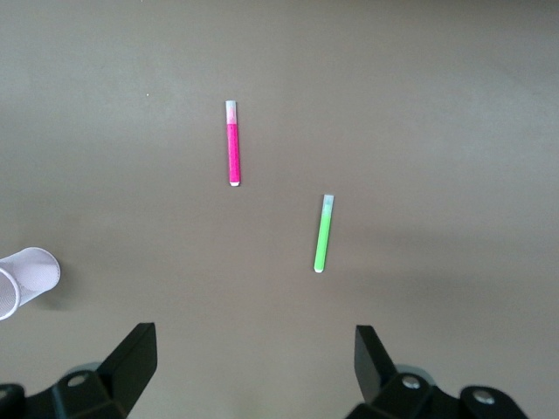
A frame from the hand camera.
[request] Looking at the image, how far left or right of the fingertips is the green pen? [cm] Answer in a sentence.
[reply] The left/right displacement of the green pen relative to the tool tip is 8.3 cm to the right.
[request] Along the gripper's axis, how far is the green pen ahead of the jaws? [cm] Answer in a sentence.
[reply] The along-axis distance from the fingertips to the green pen works out to 39.4 cm.
